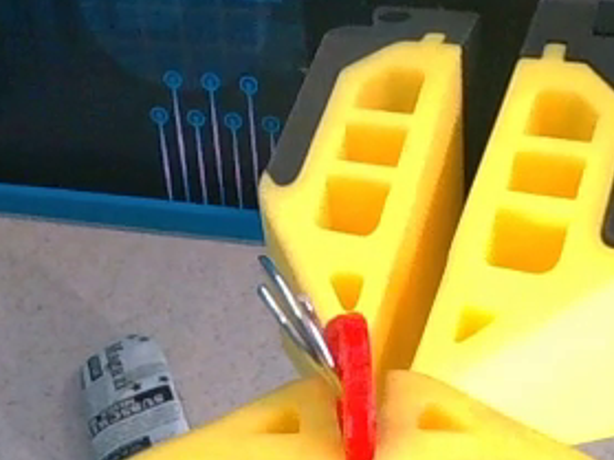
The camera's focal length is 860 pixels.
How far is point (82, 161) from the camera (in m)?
0.861
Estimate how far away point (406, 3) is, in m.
0.164
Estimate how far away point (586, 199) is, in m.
0.118
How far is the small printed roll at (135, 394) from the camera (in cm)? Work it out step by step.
Actual size ~ 6.0 cm
Endpoints: (87, 414), (173, 380)
Size in pixels = sqrt((173 - 87)**2 + (414 - 380)**2) = 92 px
Depth = focal length * actual size / size in pixels = 860 * 6.0 / 92 = 56.1 cm
